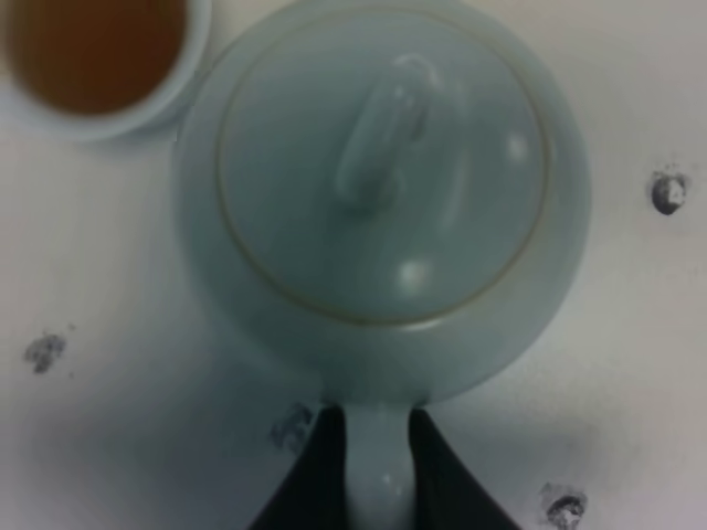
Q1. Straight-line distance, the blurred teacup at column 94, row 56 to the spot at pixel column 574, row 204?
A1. 126 mm

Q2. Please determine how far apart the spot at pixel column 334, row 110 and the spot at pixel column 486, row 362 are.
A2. 74 mm

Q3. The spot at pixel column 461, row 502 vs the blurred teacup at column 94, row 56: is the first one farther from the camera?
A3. no

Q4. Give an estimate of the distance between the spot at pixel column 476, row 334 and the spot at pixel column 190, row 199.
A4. 81 mm

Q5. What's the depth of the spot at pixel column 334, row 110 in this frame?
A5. 166 mm

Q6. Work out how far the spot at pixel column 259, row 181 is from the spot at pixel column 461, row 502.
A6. 101 mm

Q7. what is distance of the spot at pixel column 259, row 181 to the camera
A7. 167 mm

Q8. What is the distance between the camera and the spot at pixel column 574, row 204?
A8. 175 mm

